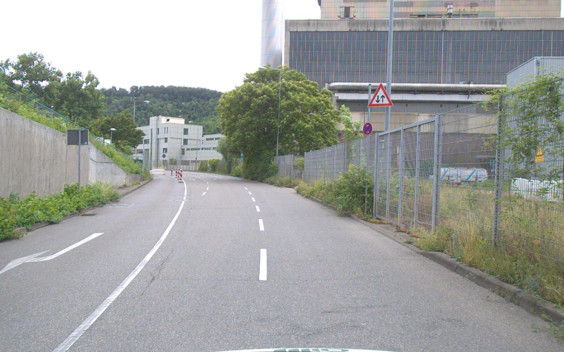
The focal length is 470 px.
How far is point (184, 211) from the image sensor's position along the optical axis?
18.2 m

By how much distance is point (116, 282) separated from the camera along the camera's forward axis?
6559 mm

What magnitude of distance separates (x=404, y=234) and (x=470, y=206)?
11.6ft

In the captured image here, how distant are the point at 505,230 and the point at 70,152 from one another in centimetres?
1941

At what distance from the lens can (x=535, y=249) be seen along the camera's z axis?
21.2 feet

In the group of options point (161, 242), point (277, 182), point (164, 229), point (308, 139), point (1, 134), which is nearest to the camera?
point (161, 242)

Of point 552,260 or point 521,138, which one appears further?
point 521,138

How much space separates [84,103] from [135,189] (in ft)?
37.5

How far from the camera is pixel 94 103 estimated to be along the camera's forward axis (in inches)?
1603

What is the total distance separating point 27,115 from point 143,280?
14.3 metres

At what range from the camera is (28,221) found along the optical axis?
1231 centimetres

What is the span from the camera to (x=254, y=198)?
2649 centimetres

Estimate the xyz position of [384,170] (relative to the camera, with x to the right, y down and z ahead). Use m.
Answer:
(3.01, -0.07, 14.61)

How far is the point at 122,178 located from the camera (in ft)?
111

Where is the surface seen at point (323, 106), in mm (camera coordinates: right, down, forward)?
(4128, -7090, 52877)

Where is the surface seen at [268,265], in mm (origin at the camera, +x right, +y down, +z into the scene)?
(-306, 1452, 7834)

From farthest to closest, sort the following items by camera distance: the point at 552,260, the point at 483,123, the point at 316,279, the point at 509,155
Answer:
the point at 483,123 > the point at 509,155 > the point at 316,279 > the point at 552,260

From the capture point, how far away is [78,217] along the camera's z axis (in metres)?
16.1

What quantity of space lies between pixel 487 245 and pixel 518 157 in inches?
54.3

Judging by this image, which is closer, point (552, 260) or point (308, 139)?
point (552, 260)

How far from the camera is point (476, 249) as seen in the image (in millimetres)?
7805

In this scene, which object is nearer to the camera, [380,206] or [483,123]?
[483,123]

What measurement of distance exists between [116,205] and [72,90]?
2203 cm
